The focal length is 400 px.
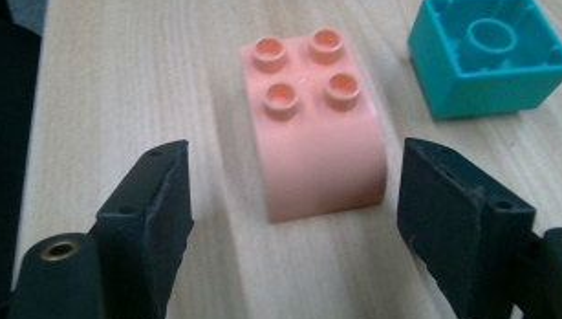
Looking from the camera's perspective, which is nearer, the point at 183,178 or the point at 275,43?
the point at 183,178

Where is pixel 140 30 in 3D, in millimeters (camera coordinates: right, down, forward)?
(-52, -47, 142)

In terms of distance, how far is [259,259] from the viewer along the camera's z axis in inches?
4.11

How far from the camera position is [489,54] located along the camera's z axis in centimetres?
10.9

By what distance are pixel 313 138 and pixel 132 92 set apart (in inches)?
2.66

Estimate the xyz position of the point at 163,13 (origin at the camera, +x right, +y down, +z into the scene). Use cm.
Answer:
(-4.4, -5.5, 14.6)

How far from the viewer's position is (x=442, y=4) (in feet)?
0.384

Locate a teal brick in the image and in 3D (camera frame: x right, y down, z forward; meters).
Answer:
(489, 52), at (0.056, -0.029, 0.109)

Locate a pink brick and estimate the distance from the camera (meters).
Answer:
[313, 127], 0.097 meters

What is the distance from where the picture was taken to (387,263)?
0.104 metres

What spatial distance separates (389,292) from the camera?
101 millimetres

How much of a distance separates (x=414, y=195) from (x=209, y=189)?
0.182 ft

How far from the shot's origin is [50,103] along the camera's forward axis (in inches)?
4.97

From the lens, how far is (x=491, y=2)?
0.117 metres

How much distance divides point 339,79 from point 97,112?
0.078 meters

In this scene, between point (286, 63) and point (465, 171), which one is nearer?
point (465, 171)

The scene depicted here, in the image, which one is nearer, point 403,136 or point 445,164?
point 445,164

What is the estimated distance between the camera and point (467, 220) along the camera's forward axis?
69 millimetres
